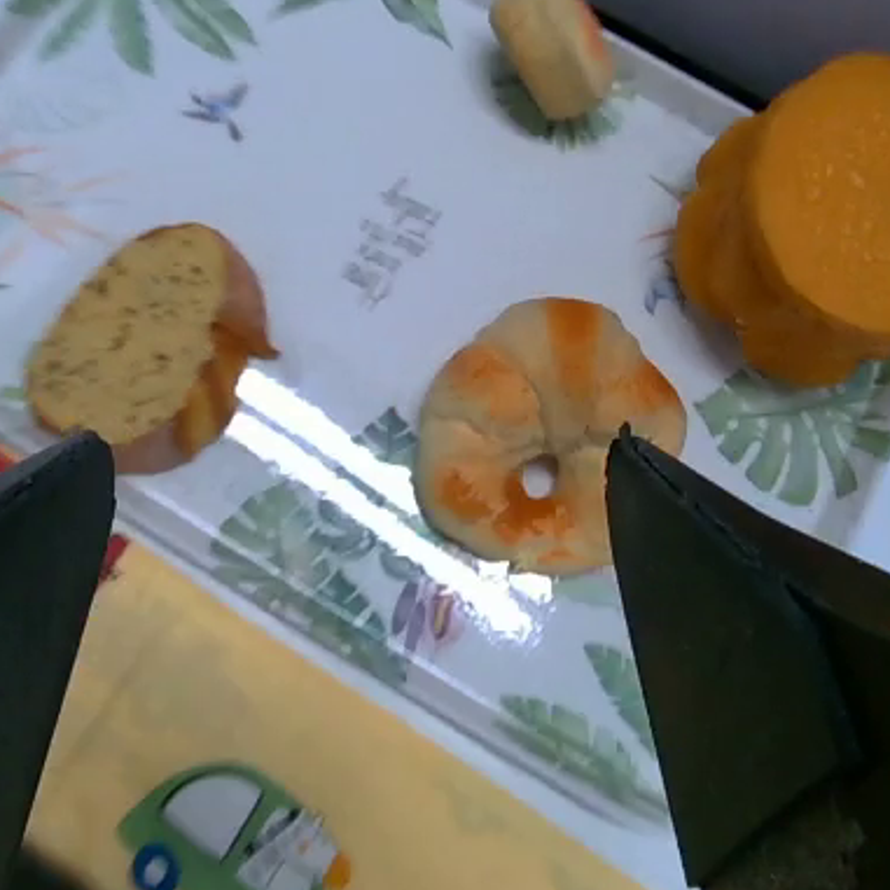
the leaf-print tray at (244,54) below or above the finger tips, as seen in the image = above
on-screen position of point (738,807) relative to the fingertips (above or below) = below
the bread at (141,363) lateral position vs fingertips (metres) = left: 0.093
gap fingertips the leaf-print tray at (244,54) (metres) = 0.315
